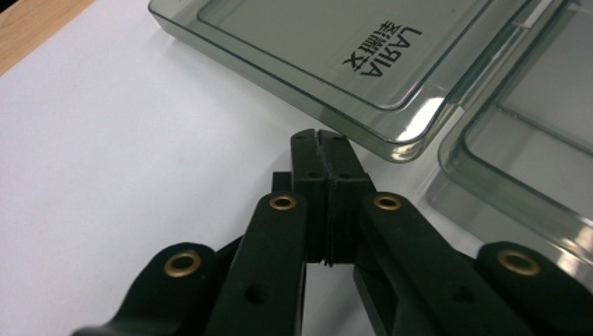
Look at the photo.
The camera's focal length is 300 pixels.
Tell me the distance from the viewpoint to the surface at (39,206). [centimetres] Depth: 12.5 cm.
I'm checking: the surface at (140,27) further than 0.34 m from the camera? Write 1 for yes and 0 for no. 0
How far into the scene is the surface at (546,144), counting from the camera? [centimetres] 9.8 cm or so.
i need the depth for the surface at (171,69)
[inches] Looks like 5.7 in.
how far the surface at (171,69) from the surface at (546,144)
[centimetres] Best guess: 15.3 cm.
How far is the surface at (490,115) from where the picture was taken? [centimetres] I'd say 10.3 cm.
